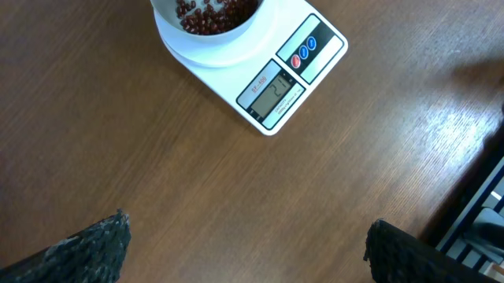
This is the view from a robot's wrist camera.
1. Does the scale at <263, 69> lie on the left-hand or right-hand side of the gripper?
right
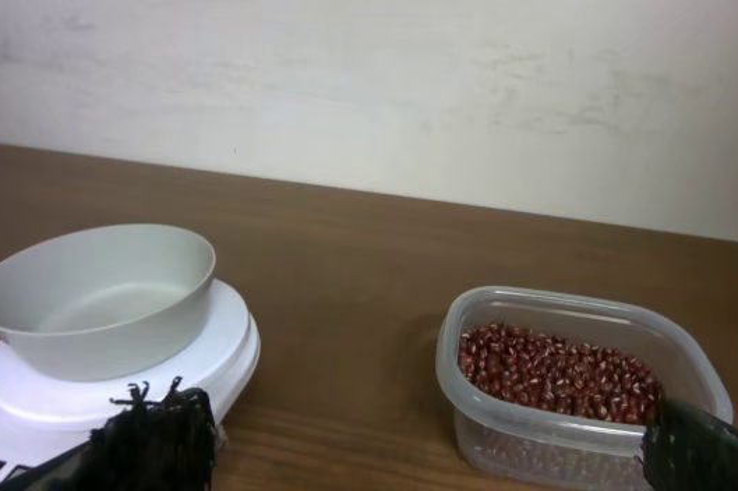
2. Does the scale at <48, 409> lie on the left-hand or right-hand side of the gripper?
left
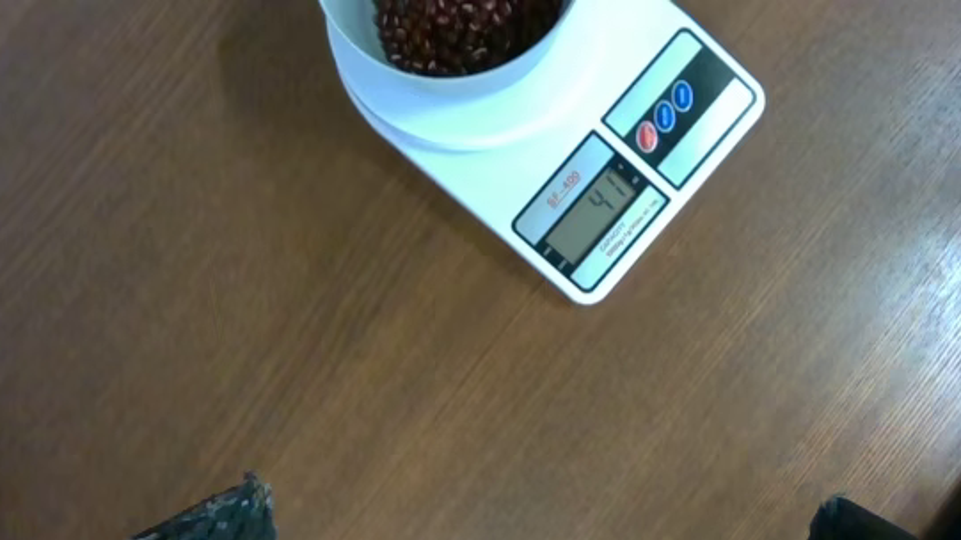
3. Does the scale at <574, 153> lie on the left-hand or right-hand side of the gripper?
right
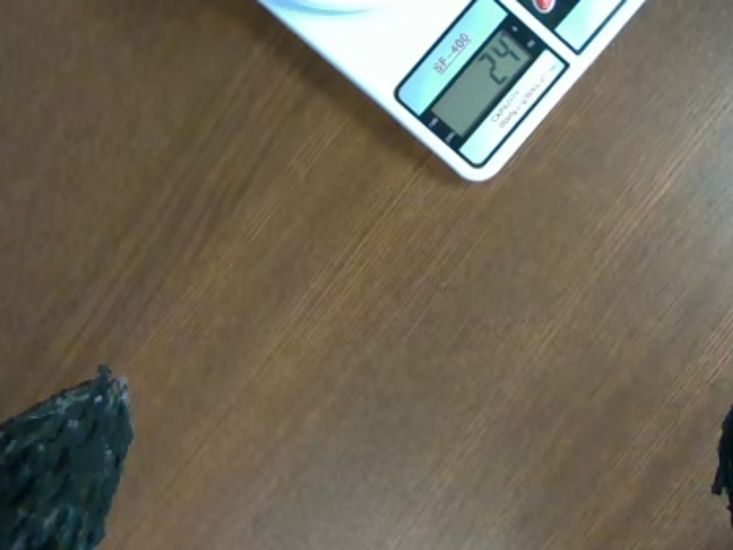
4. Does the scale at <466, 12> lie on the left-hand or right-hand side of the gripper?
right
